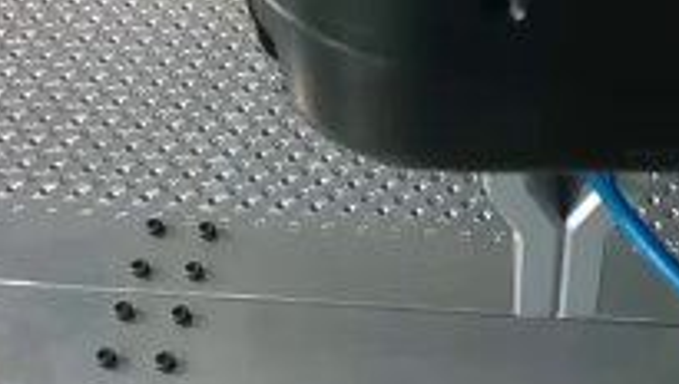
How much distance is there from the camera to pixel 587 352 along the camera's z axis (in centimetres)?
51.6

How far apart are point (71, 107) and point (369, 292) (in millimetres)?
251

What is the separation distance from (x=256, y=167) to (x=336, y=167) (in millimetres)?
49

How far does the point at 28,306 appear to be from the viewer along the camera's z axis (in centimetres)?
57.3

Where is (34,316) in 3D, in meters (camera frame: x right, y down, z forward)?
(-0.162, 0.068, 0.567)

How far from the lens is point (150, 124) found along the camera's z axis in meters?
0.67

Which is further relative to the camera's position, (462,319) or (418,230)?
(418,230)

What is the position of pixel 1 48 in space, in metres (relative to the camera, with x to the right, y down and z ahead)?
(-0.227, -0.097, 0.734)

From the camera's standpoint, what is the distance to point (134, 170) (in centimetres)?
64.1

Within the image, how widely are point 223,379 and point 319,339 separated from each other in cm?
5.3

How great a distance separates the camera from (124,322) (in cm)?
55.9

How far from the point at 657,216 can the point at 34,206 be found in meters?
0.37

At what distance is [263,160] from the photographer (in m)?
0.64

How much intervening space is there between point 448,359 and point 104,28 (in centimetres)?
36.8

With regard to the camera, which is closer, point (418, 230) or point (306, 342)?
point (306, 342)

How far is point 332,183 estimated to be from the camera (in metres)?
0.62

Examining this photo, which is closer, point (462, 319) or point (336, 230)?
point (462, 319)

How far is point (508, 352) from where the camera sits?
52.1 cm

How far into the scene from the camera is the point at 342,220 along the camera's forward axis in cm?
59.7

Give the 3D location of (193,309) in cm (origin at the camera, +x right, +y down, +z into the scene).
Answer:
(-7.9, 6.4, 56.1)

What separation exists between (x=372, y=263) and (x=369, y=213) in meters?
0.04
